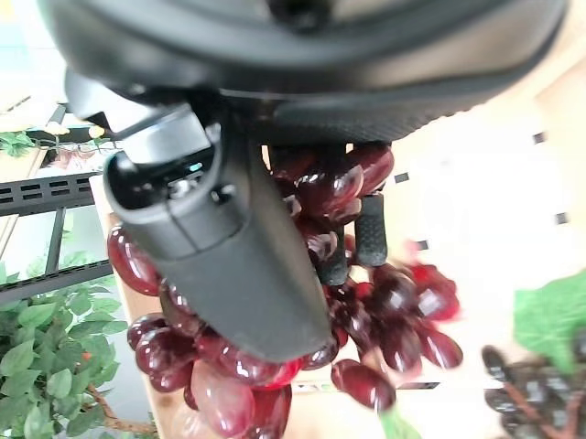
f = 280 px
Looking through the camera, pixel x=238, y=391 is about 10 centimetres away.
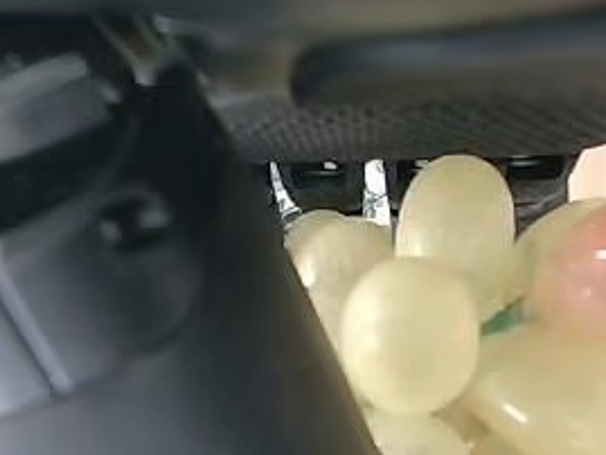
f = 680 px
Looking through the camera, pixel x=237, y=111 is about 8 centimetres away.
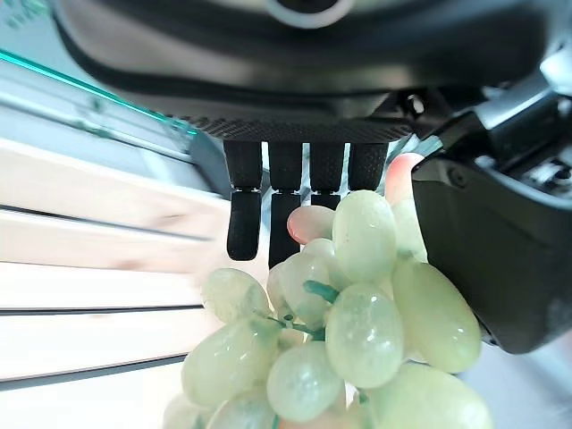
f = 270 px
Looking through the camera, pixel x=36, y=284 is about 27 centimetres away.
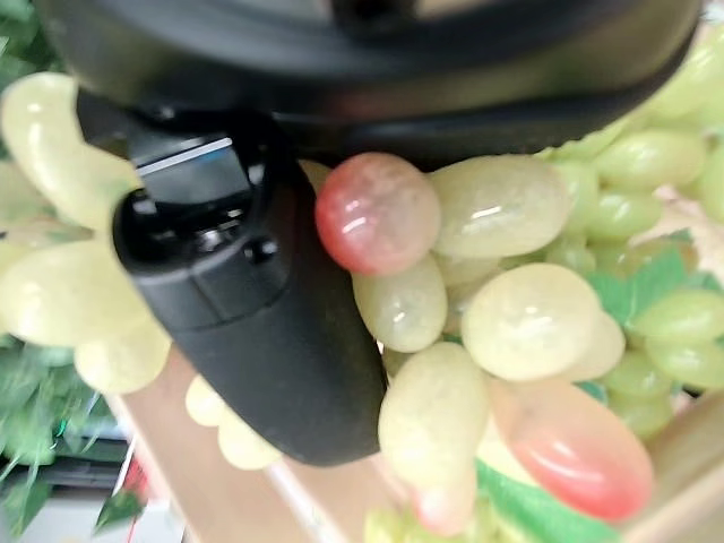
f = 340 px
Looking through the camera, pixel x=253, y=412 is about 7 centimetres away.
